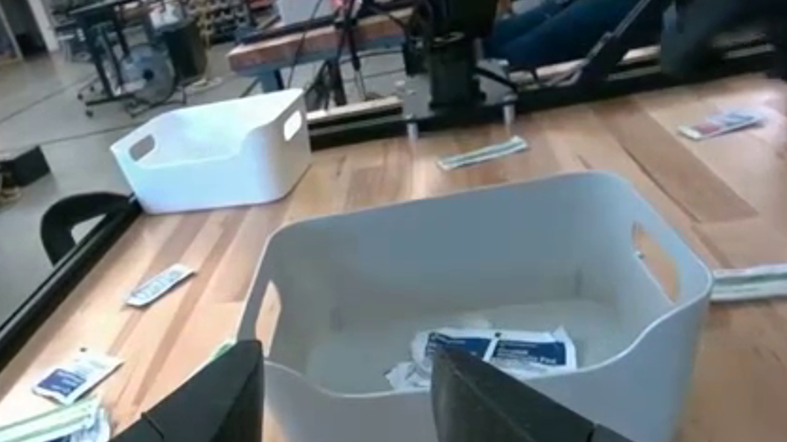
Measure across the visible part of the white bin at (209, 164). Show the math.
Real size ≈ 20.2 cm
Edges: (125, 173), (307, 140)
Apparent size = √((307 − 125)² + (173 − 140)²) = 185 px
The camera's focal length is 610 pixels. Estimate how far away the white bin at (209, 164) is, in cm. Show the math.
Depth = focal length × real size ÷ apparent size = 610 × 20.2 ÷ 185 = 66.6 cm
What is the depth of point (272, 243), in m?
0.355
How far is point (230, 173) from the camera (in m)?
0.628
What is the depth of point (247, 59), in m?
1.490
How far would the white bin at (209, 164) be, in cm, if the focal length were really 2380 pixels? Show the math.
Depth = focal length × real size ÷ apparent size = 2380 × 20.2 ÷ 185 = 259.9 cm
